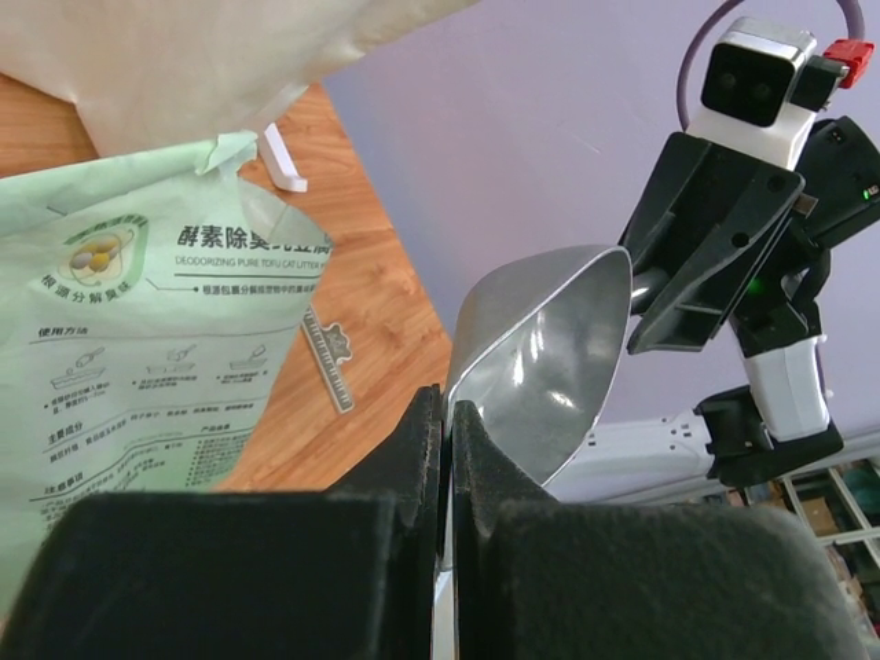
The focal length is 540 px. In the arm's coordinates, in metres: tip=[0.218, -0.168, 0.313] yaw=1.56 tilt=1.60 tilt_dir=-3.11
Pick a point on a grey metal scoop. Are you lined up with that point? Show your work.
Grey metal scoop: at (520, 315)
Where the gripper would land if it went straight down: left of the picture
Gap right in the picture ≈ -0.003 m
Gap up in the picture ≈ 0.015 m
Picture right, in the arm's axes = (cos(yaw), sin(yaw)) = (cos(1.56), sin(1.56)) = (0.011, 1.000)
Picture up, in the arm's axes = (-sin(yaw), cos(yaw)) = (-1.000, 0.011)
Move = gap right * picture right + gap up * picture up = -0.003 * (0.011, 1.000) + 0.015 * (-1.000, 0.011) = (-0.015, -0.003) m
Target = tip + move = (0.218, -0.168) + (-0.015, -0.003) = (0.203, -0.171) m
Distance to move = sqrt((-0.015)^2 + (-0.003)^2) = 0.015 m
Lined up (within 0.02 m)? 0.015 < 0.02, so yes
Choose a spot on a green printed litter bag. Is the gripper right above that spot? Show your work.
Green printed litter bag: at (160, 278)
Where the gripper would land if it went straight down: left of the picture
Gap right in the picture ≈ -0.043 m (as if seen from straight overhead; perspective puts the point's pixel right of the landing spot)
Gap up in the picture ≈ 0.101 m
Picture right, in the arm's axes = (cos(yaw), sin(yaw)) = (cos(1.56), sin(1.56)) = (0.011, 1.000)
Picture up, in the arm's axes = (-sin(yaw), cos(yaw)) = (-1.000, 0.011)
Move = gap right * picture right + gap up * picture up = -0.043 * (0.011, 1.000) + 0.101 * (-1.000, 0.011) = (-0.101, -0.042) m
Target = tip + move = (0.218, -0.168) + (-0.101, -0.042) = (0.117, -0.210) m
Distance to move = sqrt((-0.101)^2 + (-0.042)^2) = 0.109 m
Lined up (within 0.02 m)? 0.109 >= 0.02, so no
